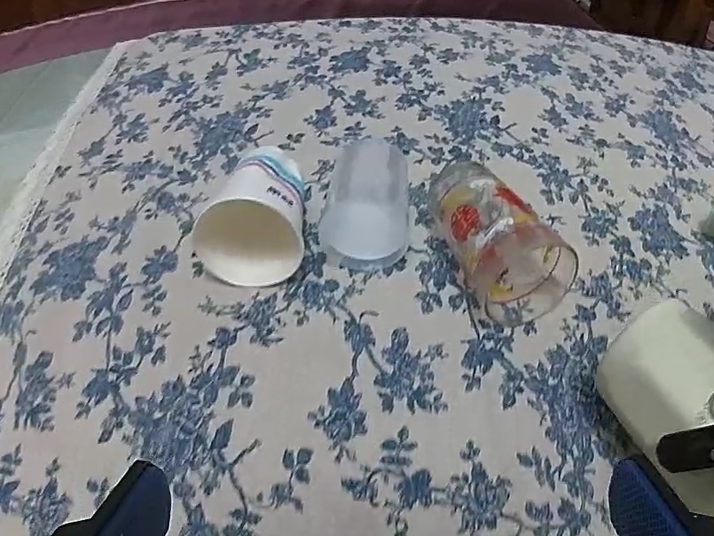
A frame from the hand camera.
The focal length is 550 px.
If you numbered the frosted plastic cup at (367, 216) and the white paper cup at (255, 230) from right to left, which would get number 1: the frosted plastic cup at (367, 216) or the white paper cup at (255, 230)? the frosted plastic cup
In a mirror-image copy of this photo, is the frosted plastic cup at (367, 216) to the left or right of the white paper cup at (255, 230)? left
